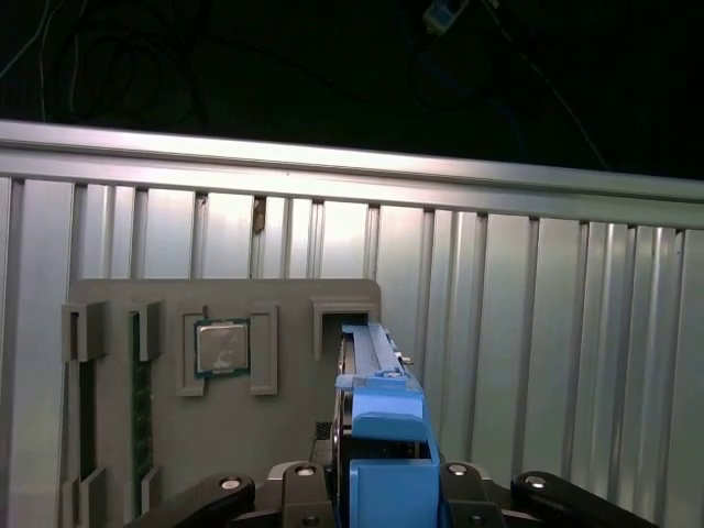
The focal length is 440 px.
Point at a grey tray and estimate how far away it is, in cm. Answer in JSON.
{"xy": [292, 425], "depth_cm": 29.5}
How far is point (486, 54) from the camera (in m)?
1.141
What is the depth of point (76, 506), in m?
0.269
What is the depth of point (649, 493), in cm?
33.1
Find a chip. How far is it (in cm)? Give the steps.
Position in the image: (222, 349)
Opposite edges: (221, 321), (222, 375)
Size in the image = sqrt((222 - 221)**2 + (375 - 321)**2) = 54 px
Real size ~ 3.6 cm
Distance = focal length * real size / size in the image = 440 * 3.6 / 54 = 29.3 cm
